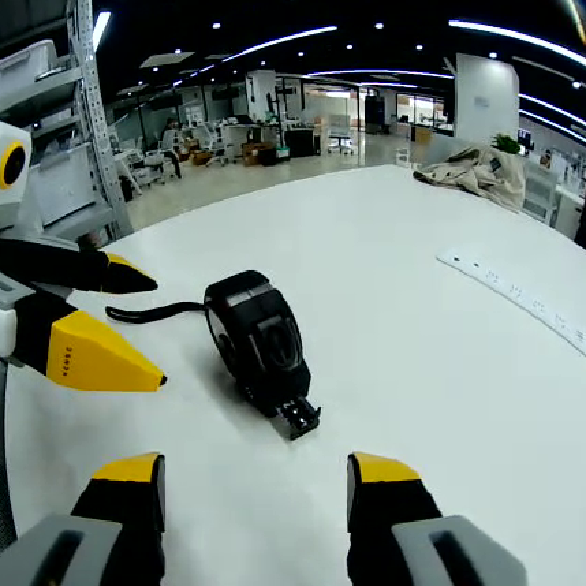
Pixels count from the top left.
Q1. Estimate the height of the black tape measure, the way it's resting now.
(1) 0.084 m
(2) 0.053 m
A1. (1) 0.084 m

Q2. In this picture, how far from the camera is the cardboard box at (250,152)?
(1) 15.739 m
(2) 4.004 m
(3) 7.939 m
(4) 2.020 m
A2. (2) 4.004 m

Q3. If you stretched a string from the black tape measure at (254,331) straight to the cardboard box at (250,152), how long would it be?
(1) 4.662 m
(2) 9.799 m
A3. (1) 4.662 m

